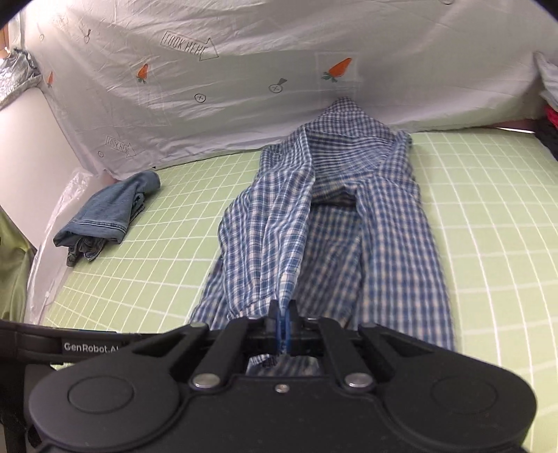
> If I'm looking through this camera, how far away is pixel (423, 93)? Give it in inches.
15.6 inches
> If I'm looking through this camera, how far away is pixel (394, 284)? Give it in inches.
9.0 inches
> If I'm looking through this camera, how far away is pixel (282, 94)? Give it in inches.
19.1 inches
